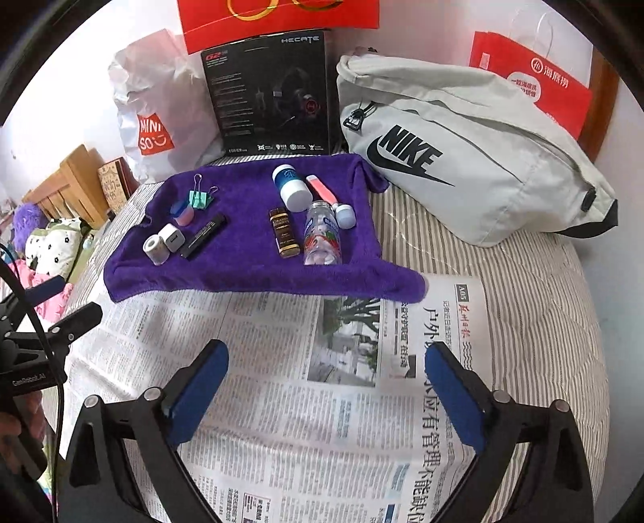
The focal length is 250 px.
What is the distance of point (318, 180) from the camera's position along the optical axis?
0.340 meters

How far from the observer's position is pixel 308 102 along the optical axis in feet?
1.083

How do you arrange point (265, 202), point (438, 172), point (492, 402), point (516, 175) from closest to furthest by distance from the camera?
point (492, 402), point (516, 175), point (438, 172), point (265, 202)

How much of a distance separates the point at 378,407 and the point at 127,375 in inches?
10.74

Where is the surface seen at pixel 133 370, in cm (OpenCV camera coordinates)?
(-22.2, 11.0, 20.2)

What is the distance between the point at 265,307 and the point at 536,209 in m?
0.312

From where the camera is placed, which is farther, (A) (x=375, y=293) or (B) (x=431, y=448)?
(A) (x=375, y=293)

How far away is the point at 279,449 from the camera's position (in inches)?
6.24

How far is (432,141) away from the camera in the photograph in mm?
246

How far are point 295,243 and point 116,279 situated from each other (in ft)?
0.820

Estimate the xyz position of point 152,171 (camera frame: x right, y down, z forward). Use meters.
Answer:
(-0.359, -0.209, 0.382)

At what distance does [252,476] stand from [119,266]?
0.295m

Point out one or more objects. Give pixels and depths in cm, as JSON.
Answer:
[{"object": "dark brown gold-trimmed box", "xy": [285, 237], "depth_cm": 28.2}, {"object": "white tape roll", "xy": [155, 246], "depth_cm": 26.4}]

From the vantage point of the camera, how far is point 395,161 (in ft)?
0.992

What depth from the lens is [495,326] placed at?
221 millimetres

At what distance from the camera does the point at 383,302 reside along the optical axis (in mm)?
245

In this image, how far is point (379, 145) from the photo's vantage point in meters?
0.311

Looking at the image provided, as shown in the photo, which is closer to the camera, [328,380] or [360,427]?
[360,427]
